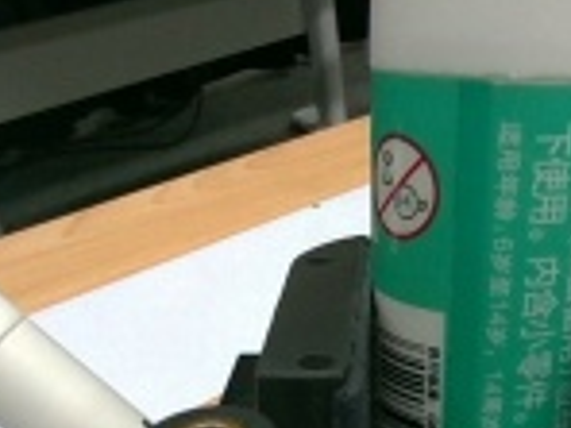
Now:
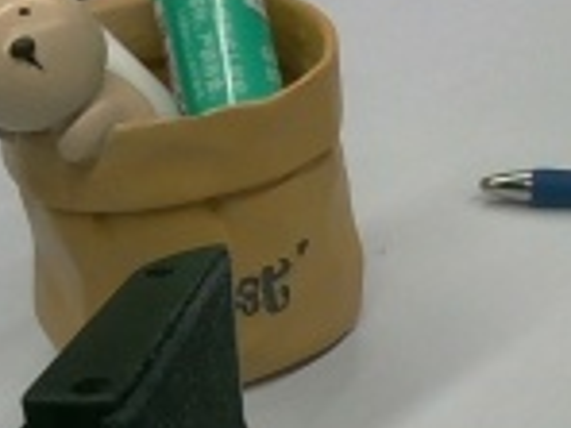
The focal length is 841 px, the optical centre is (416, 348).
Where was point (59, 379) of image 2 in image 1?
on the gripper
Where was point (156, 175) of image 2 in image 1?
out of view
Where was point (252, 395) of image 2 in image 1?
out of view
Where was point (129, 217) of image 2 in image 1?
out of view
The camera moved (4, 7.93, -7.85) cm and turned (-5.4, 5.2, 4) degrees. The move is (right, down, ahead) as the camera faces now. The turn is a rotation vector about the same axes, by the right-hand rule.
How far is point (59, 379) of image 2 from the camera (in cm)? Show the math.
Match in image 1: it moves with the camera, so can't triangulate
Estimated depth ≈ 7.5 cm
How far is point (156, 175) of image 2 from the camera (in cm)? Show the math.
Match in image 1: out of view, so can't triangulate
Estimated depth ≈ 16.7 cm
